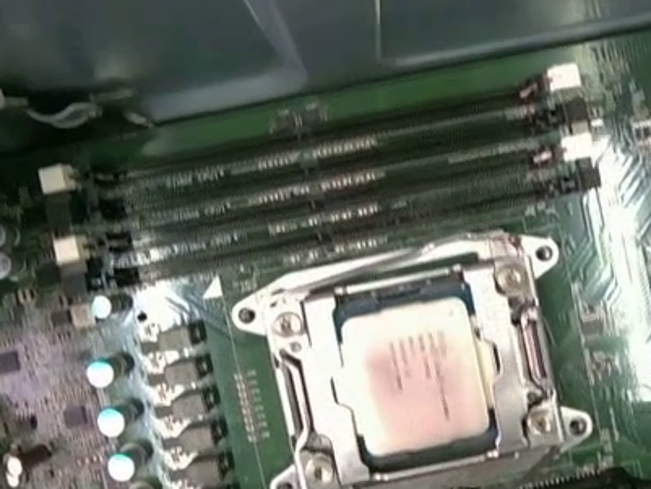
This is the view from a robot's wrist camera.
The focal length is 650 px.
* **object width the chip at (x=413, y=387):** 44 millimeters
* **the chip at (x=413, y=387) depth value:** 194 millimeters
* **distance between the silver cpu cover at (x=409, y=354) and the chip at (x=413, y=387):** 10 millimeters
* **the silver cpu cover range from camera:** 194 millimeters
